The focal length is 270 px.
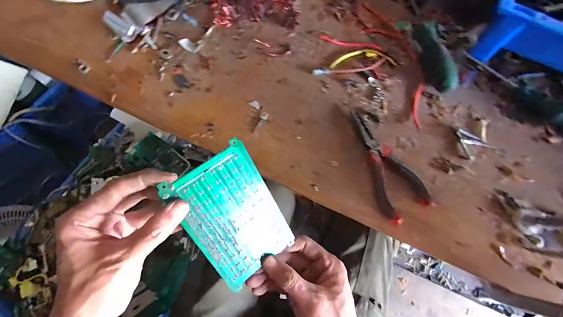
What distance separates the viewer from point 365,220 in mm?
325

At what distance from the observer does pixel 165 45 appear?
16.47 inches

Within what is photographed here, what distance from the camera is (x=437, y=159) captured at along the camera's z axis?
351mm

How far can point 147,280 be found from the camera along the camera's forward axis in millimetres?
552

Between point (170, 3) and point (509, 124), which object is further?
point (170, 3)

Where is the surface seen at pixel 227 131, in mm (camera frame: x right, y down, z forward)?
(-76, -38, 376)

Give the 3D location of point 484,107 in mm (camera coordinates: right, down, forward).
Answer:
(281, -70, 370)

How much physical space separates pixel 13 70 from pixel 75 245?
885 millimetres

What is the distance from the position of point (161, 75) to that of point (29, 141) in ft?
2.635

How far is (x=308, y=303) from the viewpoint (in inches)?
10.18

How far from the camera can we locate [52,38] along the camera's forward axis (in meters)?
0.448

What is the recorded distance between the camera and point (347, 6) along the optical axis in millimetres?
424

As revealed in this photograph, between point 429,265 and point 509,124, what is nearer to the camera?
point 509,124

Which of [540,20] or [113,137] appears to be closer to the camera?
[540,20]

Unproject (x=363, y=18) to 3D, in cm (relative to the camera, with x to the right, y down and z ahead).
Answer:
(12.8, -21.8, 41.7)

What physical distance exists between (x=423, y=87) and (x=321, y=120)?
0.490 feet

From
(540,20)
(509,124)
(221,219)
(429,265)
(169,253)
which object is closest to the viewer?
(221,219)

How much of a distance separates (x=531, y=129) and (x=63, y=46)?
70.9 cm

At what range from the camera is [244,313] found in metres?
0.444

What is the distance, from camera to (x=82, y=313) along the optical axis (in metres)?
0.200

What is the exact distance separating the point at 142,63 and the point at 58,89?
2.282 ft

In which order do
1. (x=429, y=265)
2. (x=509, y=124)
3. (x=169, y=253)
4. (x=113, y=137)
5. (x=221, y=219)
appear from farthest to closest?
1. (x=429, y=265)
2. (x=113, y=137)
3. (x=169, y=253)
4. (x=509, y=124)
5. (x=221, y=219)

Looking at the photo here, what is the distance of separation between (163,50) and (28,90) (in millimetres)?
775
